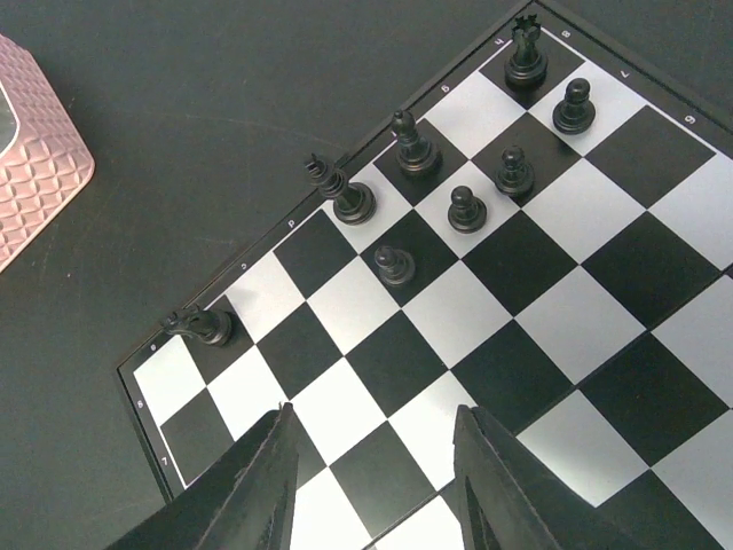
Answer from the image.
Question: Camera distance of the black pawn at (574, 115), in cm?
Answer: 17.3 cm

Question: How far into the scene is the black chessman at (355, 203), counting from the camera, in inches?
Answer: 7.5 in

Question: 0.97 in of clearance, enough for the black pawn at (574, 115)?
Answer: yes

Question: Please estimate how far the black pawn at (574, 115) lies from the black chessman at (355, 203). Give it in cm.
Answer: 9.3 cm

